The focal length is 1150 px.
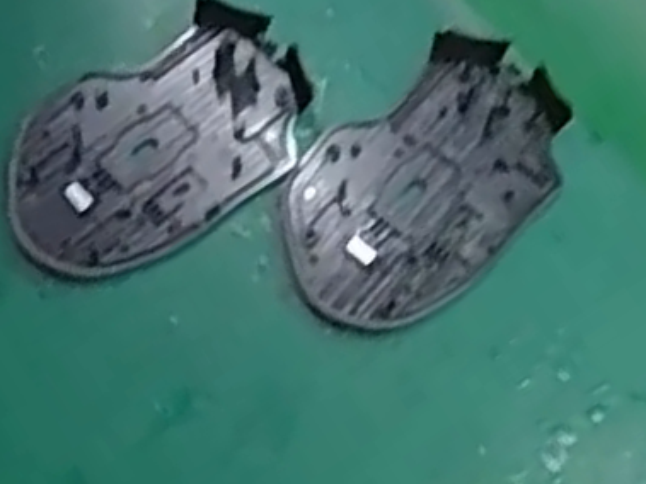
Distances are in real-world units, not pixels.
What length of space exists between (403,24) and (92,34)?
117mm

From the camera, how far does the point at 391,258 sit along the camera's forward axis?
0.405 metres

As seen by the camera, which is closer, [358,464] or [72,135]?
[358,464]

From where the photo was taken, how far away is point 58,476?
0.373 meters

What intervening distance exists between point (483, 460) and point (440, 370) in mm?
33

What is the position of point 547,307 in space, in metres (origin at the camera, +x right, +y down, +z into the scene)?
(0.078, 0.023, 0.402)

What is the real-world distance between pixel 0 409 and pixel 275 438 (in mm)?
92

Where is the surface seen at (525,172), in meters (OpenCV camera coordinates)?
(0.073, -0.025, 0.419)

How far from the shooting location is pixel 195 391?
383 millimetres

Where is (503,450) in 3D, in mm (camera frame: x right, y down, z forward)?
(60, 70, 384)

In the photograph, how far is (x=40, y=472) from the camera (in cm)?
37.3

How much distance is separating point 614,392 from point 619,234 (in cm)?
5.8

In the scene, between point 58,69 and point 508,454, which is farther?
point 58,69

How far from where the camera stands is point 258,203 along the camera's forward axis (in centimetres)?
41.4

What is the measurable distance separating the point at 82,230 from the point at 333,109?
101 millimetres

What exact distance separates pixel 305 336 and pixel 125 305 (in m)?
0.063

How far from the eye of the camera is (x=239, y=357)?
390mm

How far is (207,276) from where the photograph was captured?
402 mm

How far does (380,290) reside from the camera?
1.313ft

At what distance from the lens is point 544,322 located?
1.312ft
